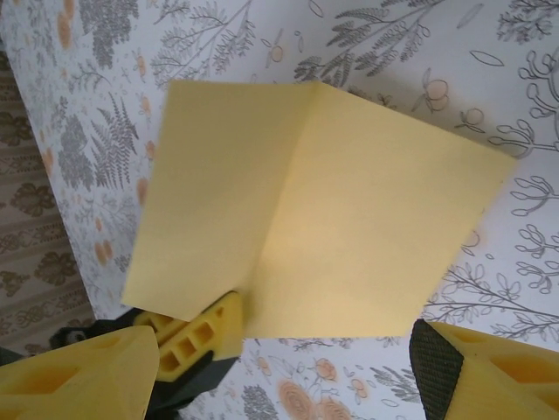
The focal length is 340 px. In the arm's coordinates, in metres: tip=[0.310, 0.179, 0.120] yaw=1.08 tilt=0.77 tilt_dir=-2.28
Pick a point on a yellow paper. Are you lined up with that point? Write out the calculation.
Yellow paper: at (390, 205)
Where the gripper would land if lowered vertically: (426, 240)
Gap right in the image ~ -0.017 m
Gap up in the image ~ 0.016 m
Image right, in the arm's axes = (cos(yaw), sin(yaw)) = (cos(1.08), sin(1.08)) = (0.471, 0.882)
Image up, in the arm's axes = (-sin(yaw), cos(yaw)) = (-0.882, 0.471)
Move = gap right * image right + gap up * image up = -0.017 * (0.471, 0.882) + 0.016 * (-0.882, 0.471) = (-0.022, -0.007) m
Goal = tip + move = (0.310, 0.179) + (-0.022, -0.007) = (0.288, 0.172) m
Distance to move = sqrt((-0.022)**2 + (-0.007)**2) = 0.023 m
Lined up (within 0.02 m)? 0.023 >= 0.02, so no
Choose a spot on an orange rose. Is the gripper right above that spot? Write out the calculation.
Orange rose: at (325, 367)
Where the gripper would land if lowered vertically: (426, 240)
Gap right in the image ~ -0.064 m
Gap up in the image ~ -0.118 m
Image right, in the arm's axes = (cos(yaw), sin(yaw)) = (cos(1.08), sin(1.08)) = (0.471, 0.882)
Image up, in the arm's axes = (-sin(yaw), cos(yaw)) = (-0.882, 0.471)
Move = gap right * image right + gap up * image up = -0.064 * (0.471, 0.882) + (-0.118) * (-0.882, 0.471) = (0.074, -0.112) m
Goal = tip + move = (0.310, 0.179) + (0.074, -0.112) = (0.384, 0.067) m
Distance to move = sqrt(0.074**2 + (-0.112)**2) = 0.134 m
Lined up (within 0.02 m)? 0.134 >= 0.02, so no
